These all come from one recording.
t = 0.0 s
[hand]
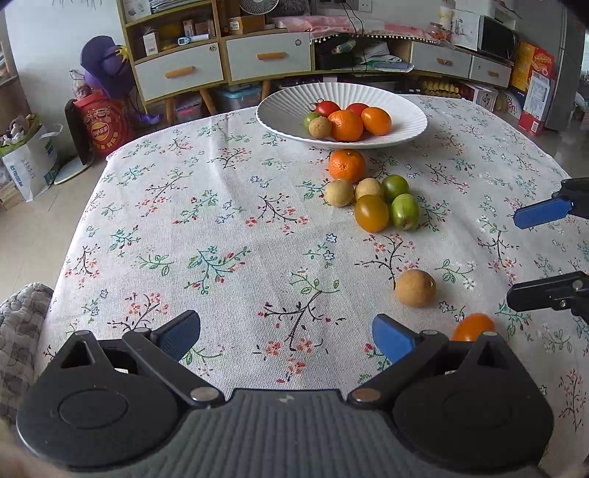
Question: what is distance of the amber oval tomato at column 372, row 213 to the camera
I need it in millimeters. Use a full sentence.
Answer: Measured from the camera, the amber oval tomato at column 372, row 213 is 209 mm away.

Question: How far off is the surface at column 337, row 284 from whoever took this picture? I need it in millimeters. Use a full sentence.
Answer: From the lens, the surface at column 337, row 284 is about 192 mm away.

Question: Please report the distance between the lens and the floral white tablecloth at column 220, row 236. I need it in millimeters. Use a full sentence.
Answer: The floral white tablecloth at column 220, row 236 appears at a camera distance of 230 mm.

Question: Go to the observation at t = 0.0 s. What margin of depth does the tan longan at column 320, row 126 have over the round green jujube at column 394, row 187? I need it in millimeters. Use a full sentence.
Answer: The front-to-back separation from the round green jujube at column 394, row 187 back to the tan longan at column 320, row 126 is 43 mm.

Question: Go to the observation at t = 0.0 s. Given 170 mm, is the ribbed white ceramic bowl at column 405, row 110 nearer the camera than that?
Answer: no

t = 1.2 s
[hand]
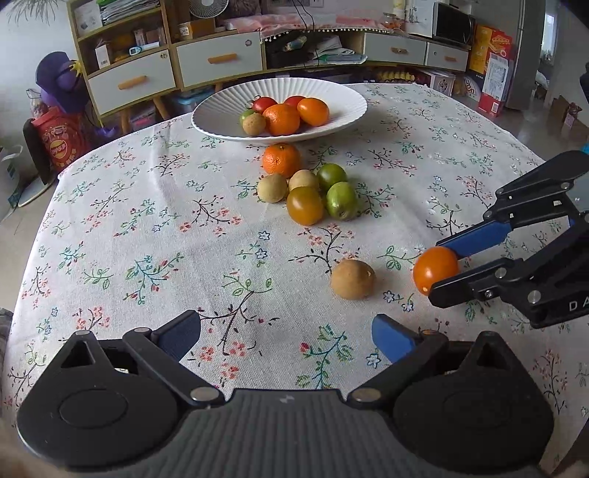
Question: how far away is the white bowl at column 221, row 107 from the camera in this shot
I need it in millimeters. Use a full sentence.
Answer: Seen from the camera, the white bowl at column 221, row 107 lies at a depth of 321 mm.

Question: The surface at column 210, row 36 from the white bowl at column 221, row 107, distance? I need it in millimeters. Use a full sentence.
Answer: The real-world distance between the surface at column 210, row 36 and the white bowl at column 221, row 107 is approximately 880 mm.

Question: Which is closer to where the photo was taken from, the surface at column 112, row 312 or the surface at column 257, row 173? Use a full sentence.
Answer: Of the surface at column 112, row 312 and the surface at column 257, row 173, the one in front from the camera's view is the surface at column 112, row 312.

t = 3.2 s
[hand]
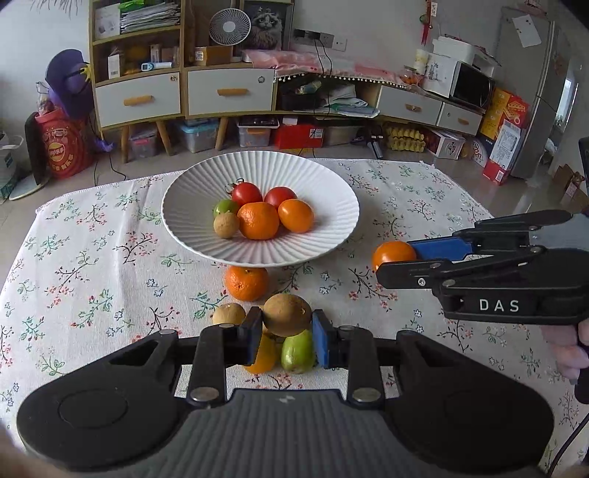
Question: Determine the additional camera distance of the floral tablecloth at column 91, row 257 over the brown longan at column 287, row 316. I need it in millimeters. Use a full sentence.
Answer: Relative to the brown longan at column 287, row 316, the floral tablecloth at column 91, row 257 is further back by 100 mm.

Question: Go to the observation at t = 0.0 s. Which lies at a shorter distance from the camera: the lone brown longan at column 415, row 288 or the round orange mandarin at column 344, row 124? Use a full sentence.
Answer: Looking at the lone brown longan at column 415, row 288 and the round orange mandarin at column 344, row 124, what sits nearer the lens is the lone brown longan.

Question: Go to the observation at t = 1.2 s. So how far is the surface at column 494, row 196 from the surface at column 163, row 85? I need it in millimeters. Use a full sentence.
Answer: Between the surface at column 494, row 196 and the surface at column 163, row 85, the distance is 1187 mm.

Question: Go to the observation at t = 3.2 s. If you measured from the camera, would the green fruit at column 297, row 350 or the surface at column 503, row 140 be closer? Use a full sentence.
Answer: Between the surface at column 503, row 140 and the green fruit at column 297, row 350, the nearer to the camera turns out to be the green fruit at column 297, row 350.

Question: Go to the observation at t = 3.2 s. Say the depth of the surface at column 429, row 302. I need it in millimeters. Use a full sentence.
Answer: In camera coordinates, the surface at column 429, row 302 has a depth of 257 mm.

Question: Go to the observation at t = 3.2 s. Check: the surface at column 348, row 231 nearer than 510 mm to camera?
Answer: yes

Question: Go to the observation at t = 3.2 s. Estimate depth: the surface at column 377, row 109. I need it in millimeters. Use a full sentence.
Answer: Relative to the camera, the surface at column 377, row 109 sits at a depth of 1177 mm.

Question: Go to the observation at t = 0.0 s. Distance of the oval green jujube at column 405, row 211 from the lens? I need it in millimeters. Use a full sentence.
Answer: The camera sees the oval green jujube at column 405, row 211 at a depth of 207 mm.

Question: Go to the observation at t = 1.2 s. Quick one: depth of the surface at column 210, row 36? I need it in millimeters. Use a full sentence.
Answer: Measured from the camera, the surface at column 210, row 36 is 828 mm away.

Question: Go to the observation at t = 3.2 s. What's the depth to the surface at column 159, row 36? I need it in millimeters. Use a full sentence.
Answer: The surface at column 159, row 36 is at a depth of 808 mm.

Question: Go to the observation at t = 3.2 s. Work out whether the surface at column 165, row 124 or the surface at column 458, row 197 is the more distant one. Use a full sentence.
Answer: Of the surface at column 165, row 124 and the surface at column 458, row 197, the one sitting further away is the surface at column 165, row 124.

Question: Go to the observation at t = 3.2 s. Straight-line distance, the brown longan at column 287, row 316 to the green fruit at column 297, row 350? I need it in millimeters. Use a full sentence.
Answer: The brown longan at column 287, row 316 and the green fruit at column 297, row 350 sit about 51 mm from each other.

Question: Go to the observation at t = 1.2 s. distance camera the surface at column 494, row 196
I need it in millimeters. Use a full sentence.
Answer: Relative to the camera, the surface at column 494, row 196 sits at a depth of 242 mm.

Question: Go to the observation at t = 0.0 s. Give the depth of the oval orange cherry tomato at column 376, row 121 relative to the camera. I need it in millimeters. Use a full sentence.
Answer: The depth of the oval orange cherry tomato at column 376, row 121 is 275 mm.

